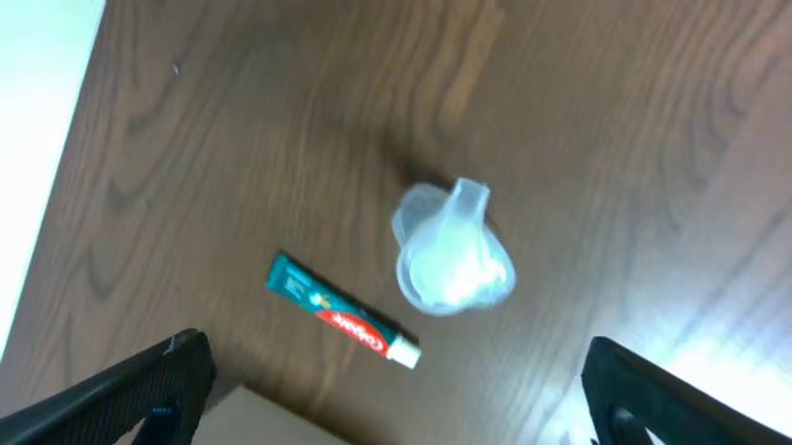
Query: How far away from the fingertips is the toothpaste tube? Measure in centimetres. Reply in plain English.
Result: The toothpaste tube is located 24.1 cm from the end effector's fingertips.
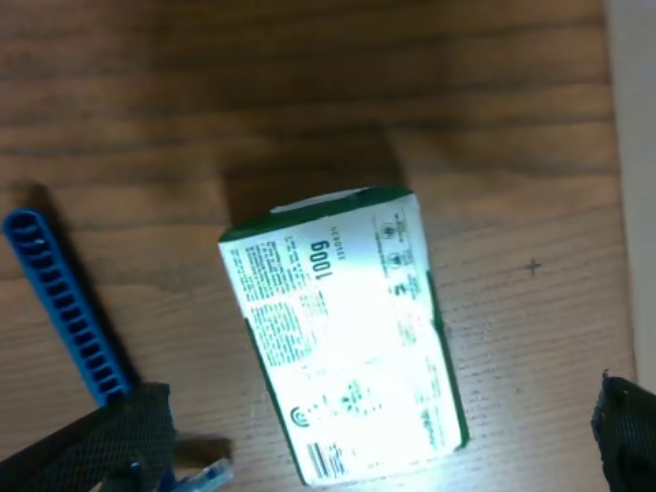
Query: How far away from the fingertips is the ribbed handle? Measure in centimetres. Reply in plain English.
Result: The ribbed handle is located 10.7 cm from the end effector's fingertips.
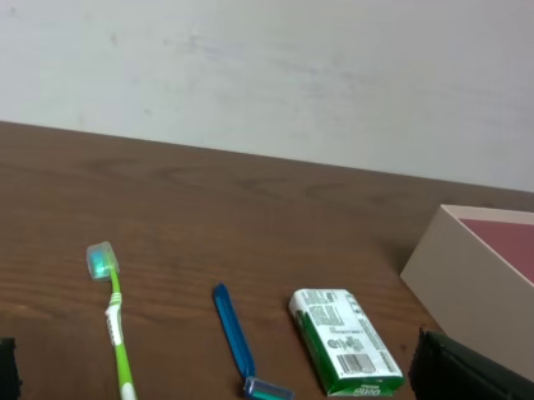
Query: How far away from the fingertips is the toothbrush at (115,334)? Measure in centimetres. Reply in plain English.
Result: The toothbrush at (115,334) is located 21.4 cm from the end effector's fingertips.
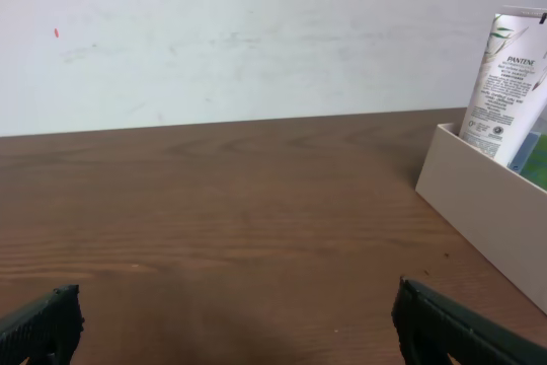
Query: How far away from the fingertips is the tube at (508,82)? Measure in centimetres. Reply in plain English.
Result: The tube at (508,82) is located 34.7 cm from the end effector's fingertips.
